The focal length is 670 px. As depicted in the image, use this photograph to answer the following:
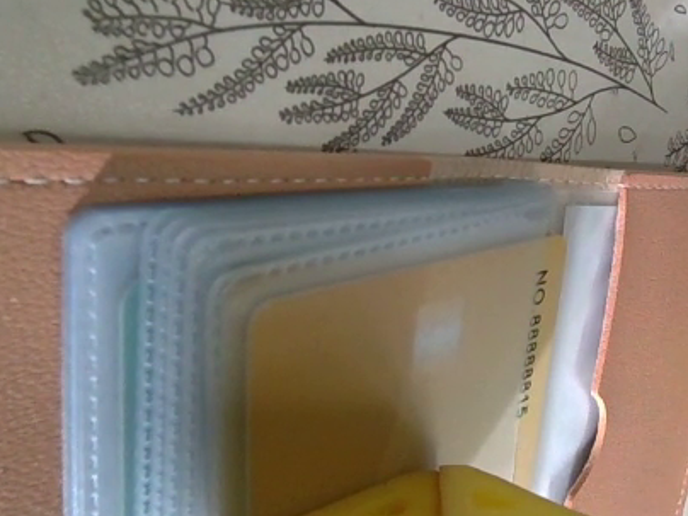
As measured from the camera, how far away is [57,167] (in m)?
0.065

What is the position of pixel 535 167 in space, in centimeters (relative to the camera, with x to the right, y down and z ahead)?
(3.1, -1.5, 10.5)

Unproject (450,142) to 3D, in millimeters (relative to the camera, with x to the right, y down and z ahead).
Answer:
(16, -17, 96)

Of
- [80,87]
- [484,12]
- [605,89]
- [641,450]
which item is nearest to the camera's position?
[80,87]

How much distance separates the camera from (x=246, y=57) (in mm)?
75

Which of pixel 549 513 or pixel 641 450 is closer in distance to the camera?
pixel 549 513

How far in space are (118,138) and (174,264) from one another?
0.54 inches

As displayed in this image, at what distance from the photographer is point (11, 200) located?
0.212ft

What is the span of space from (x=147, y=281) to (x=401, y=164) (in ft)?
0.120

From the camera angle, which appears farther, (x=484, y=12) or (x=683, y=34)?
(x=683, y=34)

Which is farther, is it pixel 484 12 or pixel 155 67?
pixel 484 12

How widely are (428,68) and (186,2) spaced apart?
34 millimetres

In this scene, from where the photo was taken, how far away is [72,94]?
0.066 meters

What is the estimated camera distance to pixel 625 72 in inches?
4.64

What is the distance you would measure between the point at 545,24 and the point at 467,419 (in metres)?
0.064

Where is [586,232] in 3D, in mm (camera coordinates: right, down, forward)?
(43, -5, 113)

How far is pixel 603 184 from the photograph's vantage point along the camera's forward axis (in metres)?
0.113

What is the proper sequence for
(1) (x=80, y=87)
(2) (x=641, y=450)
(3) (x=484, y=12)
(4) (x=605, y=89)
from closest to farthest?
(1) (x=80, y=87) → (3) (x=484, y=12) → (4) (x=605, y=89) → (2) (x=641, y=450)

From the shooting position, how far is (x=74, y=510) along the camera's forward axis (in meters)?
0.075

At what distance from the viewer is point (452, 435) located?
0.335ft

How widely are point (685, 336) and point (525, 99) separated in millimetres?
70

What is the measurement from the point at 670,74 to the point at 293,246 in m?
0.094

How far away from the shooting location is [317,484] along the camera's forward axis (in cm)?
8.7
